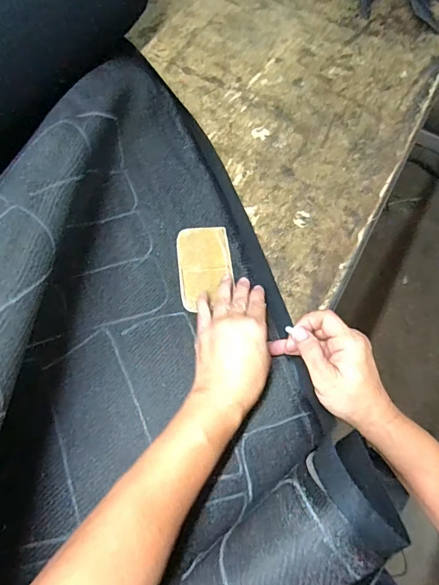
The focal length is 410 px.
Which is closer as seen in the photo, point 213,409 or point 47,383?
point 213,409

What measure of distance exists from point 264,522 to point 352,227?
0.34m

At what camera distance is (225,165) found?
518 mm

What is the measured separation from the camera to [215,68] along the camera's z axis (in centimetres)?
58.7

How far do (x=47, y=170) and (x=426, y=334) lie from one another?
1191 millimetres

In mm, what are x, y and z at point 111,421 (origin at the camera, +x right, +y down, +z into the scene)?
(-101, 121, 387)

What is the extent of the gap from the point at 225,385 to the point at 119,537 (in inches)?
5.29

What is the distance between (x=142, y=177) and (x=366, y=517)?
42.0cm

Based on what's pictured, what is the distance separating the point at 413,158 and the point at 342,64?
3.253 ft

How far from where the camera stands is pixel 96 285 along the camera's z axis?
44.3 cm

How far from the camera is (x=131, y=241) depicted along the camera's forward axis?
0.47 metres

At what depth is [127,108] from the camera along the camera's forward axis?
1.751ft

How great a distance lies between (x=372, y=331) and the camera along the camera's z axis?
1227mm

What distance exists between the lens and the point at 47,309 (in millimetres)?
428

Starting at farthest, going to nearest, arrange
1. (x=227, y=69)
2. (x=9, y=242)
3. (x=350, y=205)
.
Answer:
(x=227, y=69) → (x=350, y=205) → (x=9, y=242)

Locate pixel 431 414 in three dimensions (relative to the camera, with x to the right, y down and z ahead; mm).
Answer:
(584, 337, 1135)

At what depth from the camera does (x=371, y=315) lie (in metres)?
1.24

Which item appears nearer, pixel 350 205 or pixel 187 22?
pixel 350 205

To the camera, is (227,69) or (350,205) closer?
(350,205)

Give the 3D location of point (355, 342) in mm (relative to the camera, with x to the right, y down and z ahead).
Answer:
(119, 44, 360)

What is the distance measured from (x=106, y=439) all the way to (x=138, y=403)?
0.139ft

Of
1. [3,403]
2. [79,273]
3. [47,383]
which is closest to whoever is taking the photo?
[3,403]

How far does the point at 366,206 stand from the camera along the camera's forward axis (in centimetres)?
49.9
